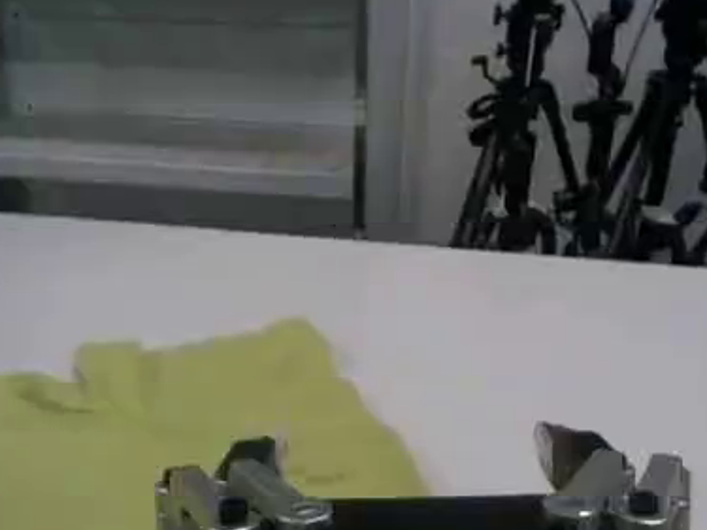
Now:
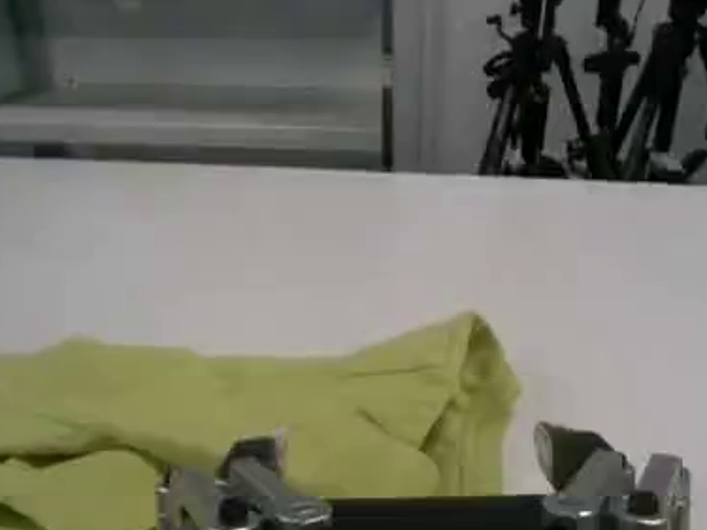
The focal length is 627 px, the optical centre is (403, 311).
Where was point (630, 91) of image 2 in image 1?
[621, 141]
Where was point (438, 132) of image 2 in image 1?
[420, 173]
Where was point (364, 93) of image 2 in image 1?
[337, 131]
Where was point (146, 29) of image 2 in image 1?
[112, 56]
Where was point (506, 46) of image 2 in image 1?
[491, 89]
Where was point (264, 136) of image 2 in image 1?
[228, 178]
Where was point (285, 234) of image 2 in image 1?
[211, 326]
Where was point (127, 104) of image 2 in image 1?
[85, 136]
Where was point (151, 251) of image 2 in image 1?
[39, 347]
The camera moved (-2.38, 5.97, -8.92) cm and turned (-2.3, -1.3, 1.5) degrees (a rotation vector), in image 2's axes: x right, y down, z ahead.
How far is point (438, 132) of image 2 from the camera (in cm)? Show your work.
In image 1: (420, 173)
Lens distortion: small
Without the rotation = (420, 173) rotated by (2.3, 1.3, -1.5) degrees = (430, 146)
Parallax in y = 146 − 132 = 14 px
Pixels from centre = 146 − 311 = -165 px
Depth = (focal length × move down − pixels from centre × move ahead) ÷ parallax = (627 × 5.97 − (-165) × (-8.92)) ÷ 14 = (3743.19 − 1471.8) ÷ 14 = 2271.39 ÷ 14 = 162.2 cm
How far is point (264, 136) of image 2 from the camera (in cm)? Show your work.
In image 1: (228, 178)
Lens distortion: small
Without the rotation = (228, 178) rotated by (2.3, 1.3, -1.5) degrees = (238, 157)
Parallax in x = 238 − 264 = -26 px
Pixels from centre = 238 − 403 = -165 px
Depth = (focal length × move right − pixels from centre × move ahead) ÷ parallax = (627 × (-2.38) − (-165) × (-8.92)) ÷ (-26) = (-1492.26 − 1471.8) ÷ (-26) = -2964.06 ÷ (-26) = 114.0 cm
